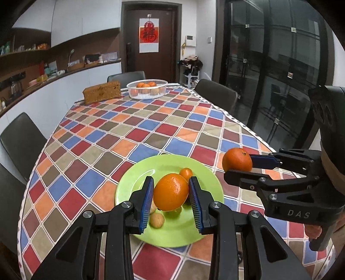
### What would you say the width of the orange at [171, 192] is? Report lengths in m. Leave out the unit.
0.030

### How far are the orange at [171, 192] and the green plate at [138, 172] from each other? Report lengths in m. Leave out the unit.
0.195

